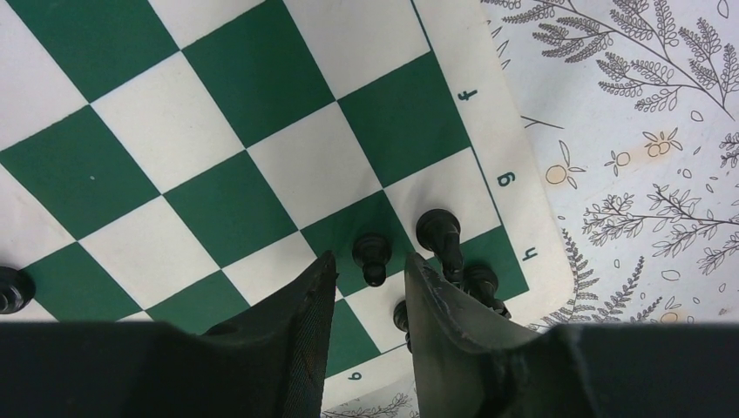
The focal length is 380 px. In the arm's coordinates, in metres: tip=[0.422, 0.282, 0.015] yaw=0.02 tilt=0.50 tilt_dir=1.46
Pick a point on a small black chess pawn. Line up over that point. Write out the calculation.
Small black chess pawn: at (16, 285)
Spot straight below the gripper: (371, 259)
Error right in the image ~ -0.135 m
Error up in the image ~ -0.005 m
Image right, in the arm's axes = (cos(yaw), sin(yaw)) = (cos(0.02), sin(0.02)) = (1.000, 0.020)
Image up, in the arm's axes = (-sin(yaw), cos(yaw)) = (-0.020, 1.000)
Move = error right * image right + error up * image up = -0.135 * (1.000, 0.020) + (-0.005) * (-0.020, 1.000) = (-0.135, -0.008) m
Target = tip + move = (0.422, 0.282) + (-0.135, -0.008) = (0.287, 0.274) m
Distance to move = sqrt((-0.135)**2 + (-0.008)**2) = 0.135 m
Lined up already (within 0.02 m)? 0.135 >= 0.02, so no
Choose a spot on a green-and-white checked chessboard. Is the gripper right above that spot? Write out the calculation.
Green-and-white checked chessboard: at (234, 132)
Spot straight below the gripper: (371, 259)
Error right in the image ~ -0.047 m
Error up in the image ~ 0.050 m
Image right, in the arm's axes = (cos(yaw), sin(yaw)) = (cos(0.02), sin(0.02)) = (1.000, 0.020)
Image up, in the arm's axes = (-sin(yaw), cos(yaw)) = (-0.020, 1.000)
Move = error right * image right + error up * image up = -0.047 * (1.000, 0.020) + 0.050 * (-0.020, 1.000) = (-0.048, 0.049) m
Target = tip + move = (0.422, 0.282) + (-0.048, 0.049) = (0.374, 0.331) m
Distance to move = sqrt((-0.048)**2 + 0.049**2) = 0.069 m
Lined up (within 0.02 m)? 0.069 >= 0.02, so no
